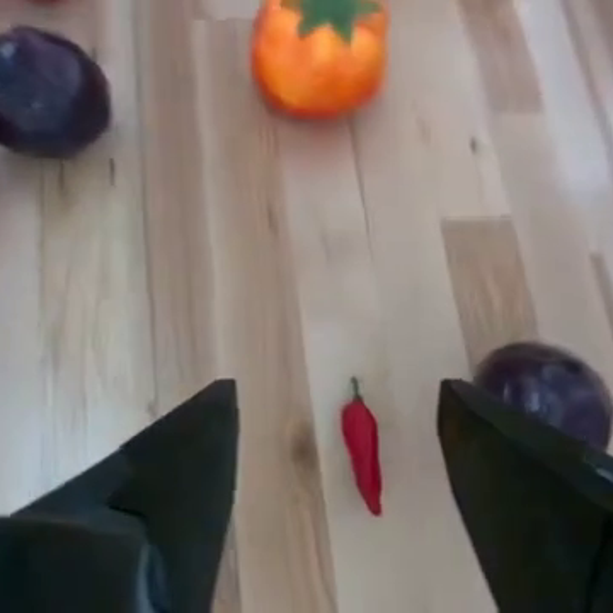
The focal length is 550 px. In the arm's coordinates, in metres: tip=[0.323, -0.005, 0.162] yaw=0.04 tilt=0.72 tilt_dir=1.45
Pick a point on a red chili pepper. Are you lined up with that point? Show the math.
Red chili pepper: at (360, 423)
Spot straight below the gripper: (264, 473)
Error right in the picture ≈ 0.046 m
Error up in the picture ≈ 0.023 m
Picture right, in the arm's axes = (cos(yaw), sin(yaw)) = (cos(0.04), sin(0.04)) = (0.999, 0.040)
Picture up, in the arm's axes = (-sin(yaw), cos(yaw)) = (-0.040, 0.999)
Move = error right × picture right + error up × picture up = 0.046 × (0.999, 0.040) + 0.023 × (-0.040, 0.999) = (0.045, 0.025) m
New position = tip + move = (0.323, -0.005) + (0.045, 0.025) = (0.368, 0.020) m
Length of the move = √(0.045² + 0.025²) = 0.051 m
Lined up (within 0.02 m)? 0.051 ≥ 0.02, so no
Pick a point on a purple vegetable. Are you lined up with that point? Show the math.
Purple vegetable: at (530, 373)
Spot straight below the gripper: (264, 473)
Error right in the picture ≈ 0.115 m
Error up in the picture ≈ 0.039 m
Picture right, in the arm's axes = (cos(yaw), sin(yaw)) = (cos(0.04), sin(0.04)) = (0.999, 0.040)
Picture up, in the arm's axes = (-sin(yaw), cos(yaw)) = (-0.040, 0.999)
Move = error right × picture right + error up × picture up = 0.115 × (0.999, 0.040) + 0.039 × (-0.040, 0.999) = (0.113, 0.044) m
New position = tip + move = (0.323, -0.005) + (0.113, 0.044) = (0.436, 0.039) m
Length of the move = √(0.113² + 0.044²) = 0.121 m
Lined up (within 0.02 m)? 0.121 ≥ 0.02, so no
